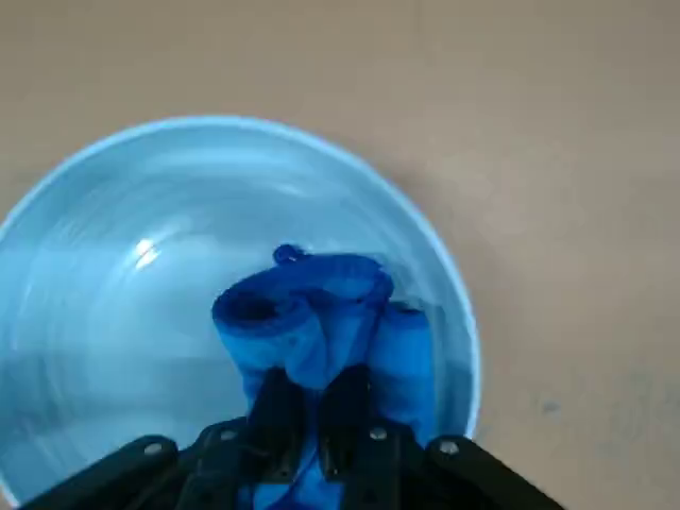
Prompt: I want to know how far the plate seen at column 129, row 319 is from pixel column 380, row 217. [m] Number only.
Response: 0.114

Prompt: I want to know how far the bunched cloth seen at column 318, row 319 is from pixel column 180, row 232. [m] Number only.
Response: 0.072

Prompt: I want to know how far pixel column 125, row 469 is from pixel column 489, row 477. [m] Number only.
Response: 0.078

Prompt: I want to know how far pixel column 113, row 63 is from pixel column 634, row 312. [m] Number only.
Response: 0.245

